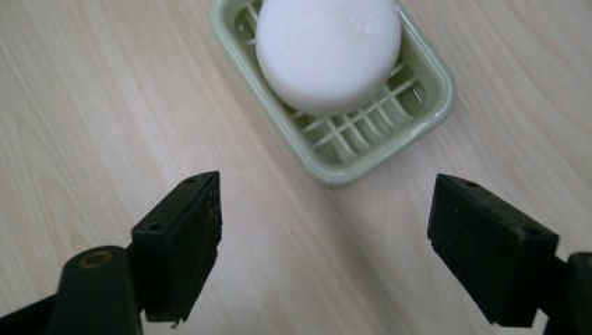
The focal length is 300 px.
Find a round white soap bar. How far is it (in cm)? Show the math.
Pixel: (327, 39)
Opposite edges: (259, 57), (395, 57)
Size in pixels = 395 - 259 = 136 px
Actual size ≈ 5.9 cm
Depth = focal length · actual size / size in pixels = 300 · 5.9 / 136 = 13.0 cm
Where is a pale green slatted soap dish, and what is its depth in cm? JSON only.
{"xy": [344, 143], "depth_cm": 16.2}
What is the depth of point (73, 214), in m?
0.19
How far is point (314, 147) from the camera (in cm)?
15.7
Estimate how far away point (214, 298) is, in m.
0.18
